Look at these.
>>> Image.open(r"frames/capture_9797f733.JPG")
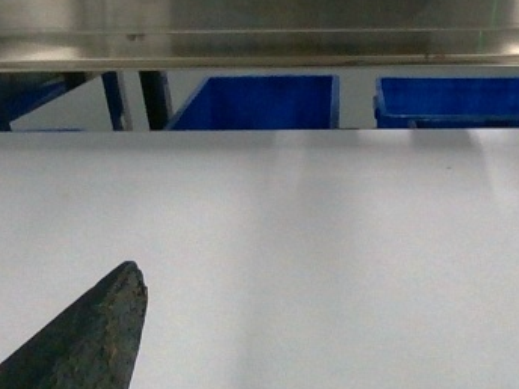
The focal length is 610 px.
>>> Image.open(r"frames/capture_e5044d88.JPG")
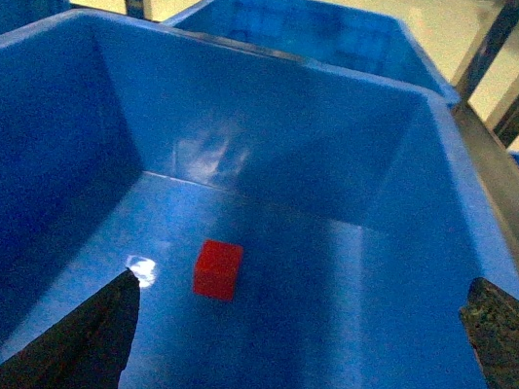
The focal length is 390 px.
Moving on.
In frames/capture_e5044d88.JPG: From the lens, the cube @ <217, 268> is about 32.7 cm away.
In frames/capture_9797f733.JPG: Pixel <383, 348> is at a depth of 36.3 cm.
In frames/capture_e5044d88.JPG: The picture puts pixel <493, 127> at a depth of 76.4 cm.
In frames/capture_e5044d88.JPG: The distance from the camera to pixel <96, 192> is 42.6 cm.
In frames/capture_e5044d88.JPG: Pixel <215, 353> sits 30.7 cm from the camera.
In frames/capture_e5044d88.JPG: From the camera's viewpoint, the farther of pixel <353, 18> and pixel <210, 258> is pixel <353, 18>.
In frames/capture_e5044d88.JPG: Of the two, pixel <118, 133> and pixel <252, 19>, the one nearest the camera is pixel <118, 133>.
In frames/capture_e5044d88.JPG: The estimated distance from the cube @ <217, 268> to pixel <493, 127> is 69.2 cm.
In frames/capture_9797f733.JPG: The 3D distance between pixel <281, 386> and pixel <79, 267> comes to 18.0 cm.
